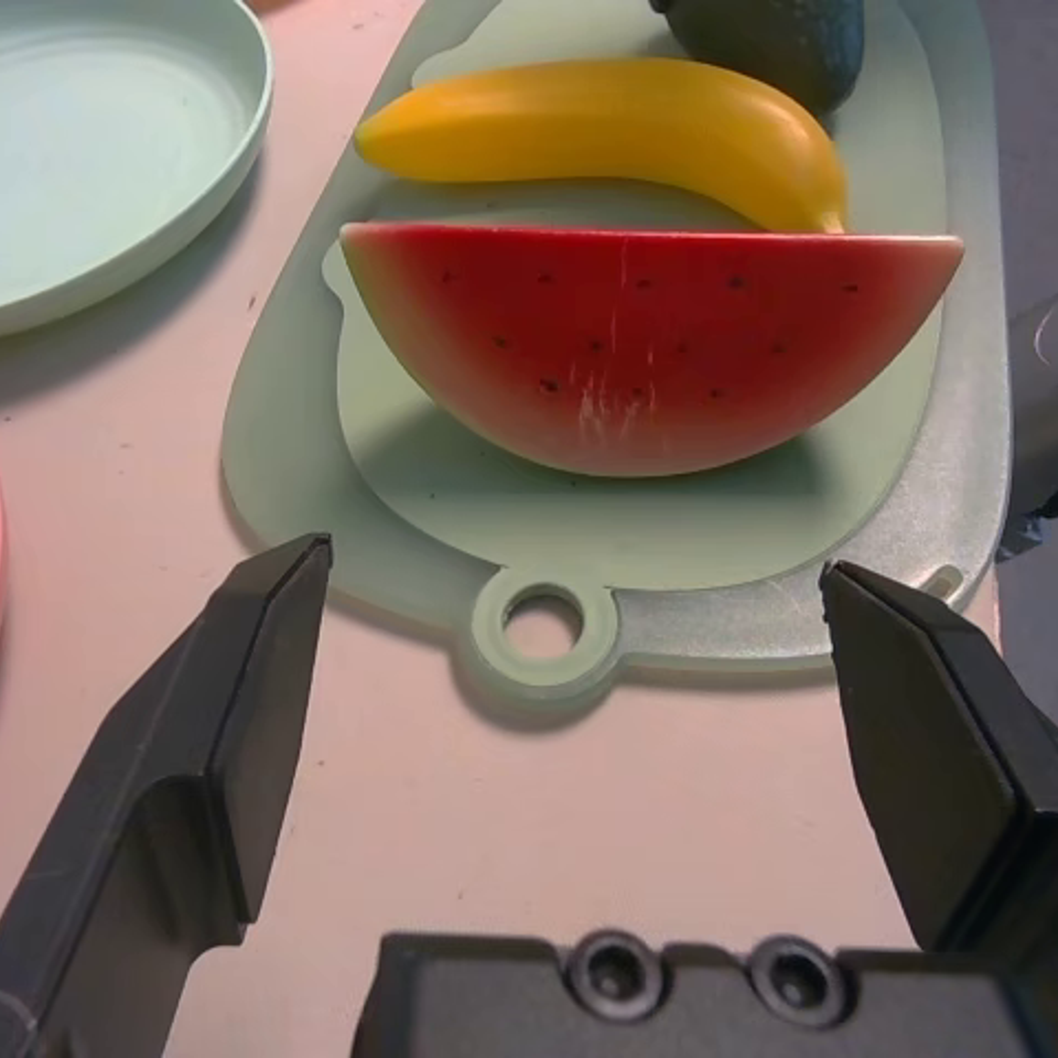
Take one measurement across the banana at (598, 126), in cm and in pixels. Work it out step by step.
Real span ≈ 13.4 cm
Edges: (401, 99), (839, 160)
Span in pixels = √((839 − 401)² + (160 − 99)²) = 442 px
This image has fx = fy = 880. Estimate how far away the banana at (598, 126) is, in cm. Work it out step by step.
Depth = focal length × real span / span in pixels = 880 × 13.4 / 442 = 26.7 cm
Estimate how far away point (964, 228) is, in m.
0.254
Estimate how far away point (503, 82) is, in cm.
27.3
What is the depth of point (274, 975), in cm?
18.1
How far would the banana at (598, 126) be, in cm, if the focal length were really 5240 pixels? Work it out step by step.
Depth = focal length × real span / span in pixels = 5240 × 13.4 / 442 = 158.9 cm
